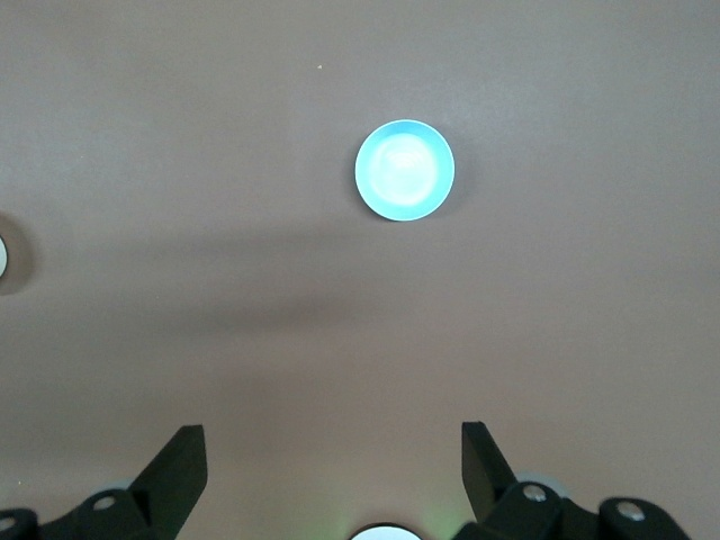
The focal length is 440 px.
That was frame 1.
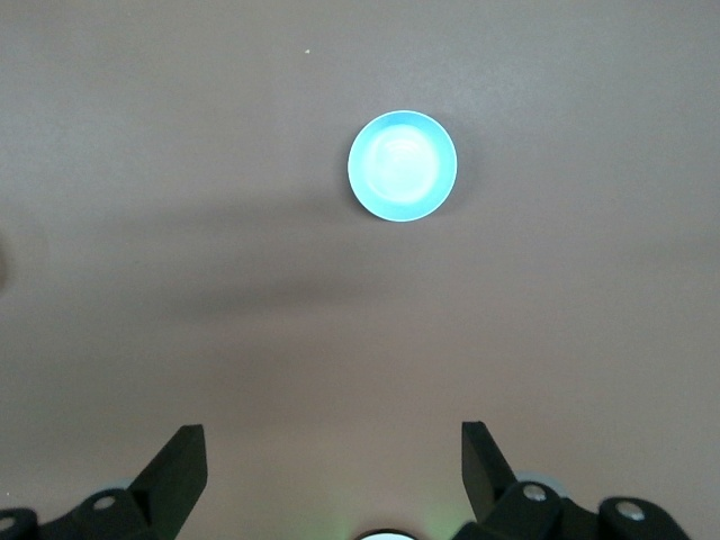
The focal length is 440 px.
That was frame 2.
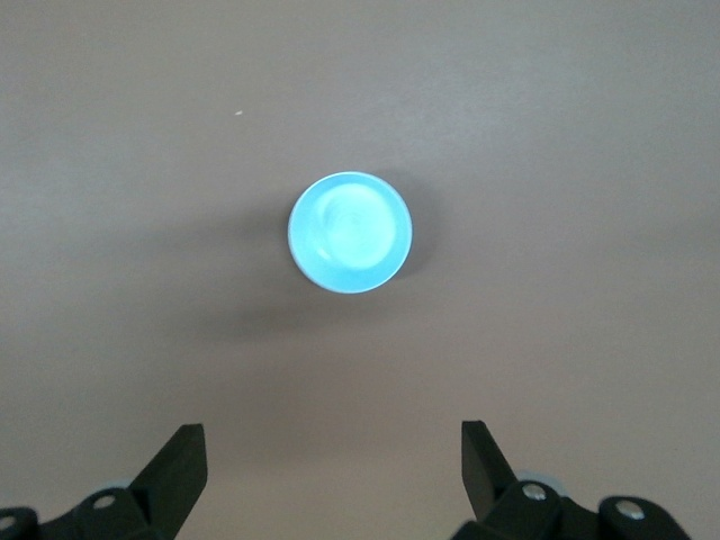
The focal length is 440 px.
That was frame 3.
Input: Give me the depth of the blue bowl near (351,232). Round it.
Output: 47 cm.
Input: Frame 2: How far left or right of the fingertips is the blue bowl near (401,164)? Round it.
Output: 6 cm to the right.
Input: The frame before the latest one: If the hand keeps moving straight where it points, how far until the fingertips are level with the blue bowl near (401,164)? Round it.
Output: 37 cm.
